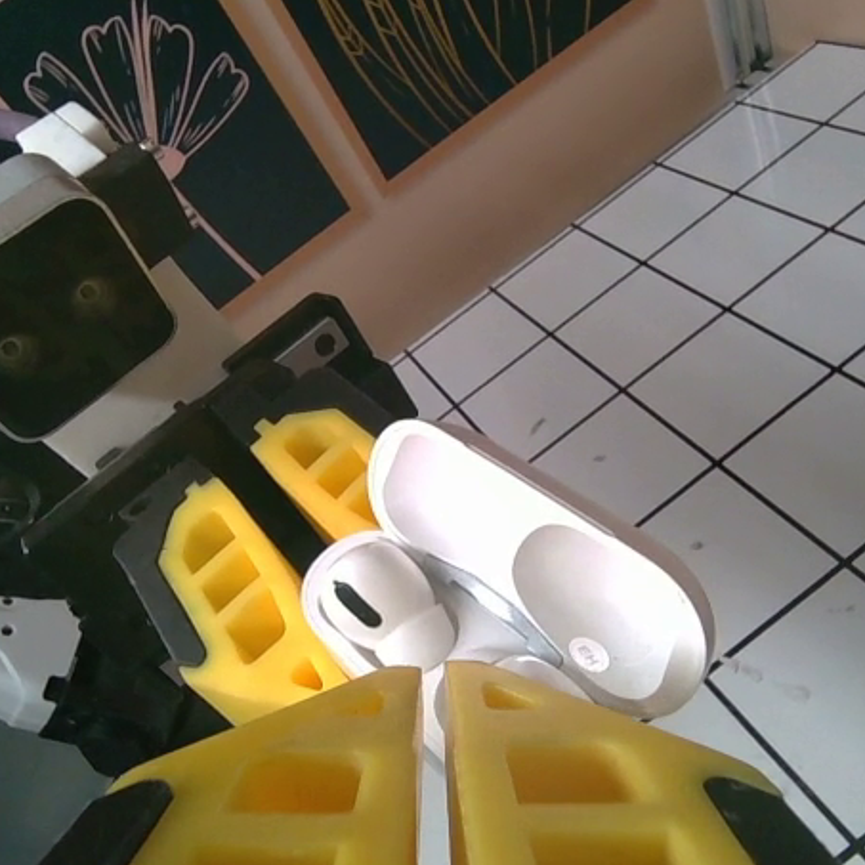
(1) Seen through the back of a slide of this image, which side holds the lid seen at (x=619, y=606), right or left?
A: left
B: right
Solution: A
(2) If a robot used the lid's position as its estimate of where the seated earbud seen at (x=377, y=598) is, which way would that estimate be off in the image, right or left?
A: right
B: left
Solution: A
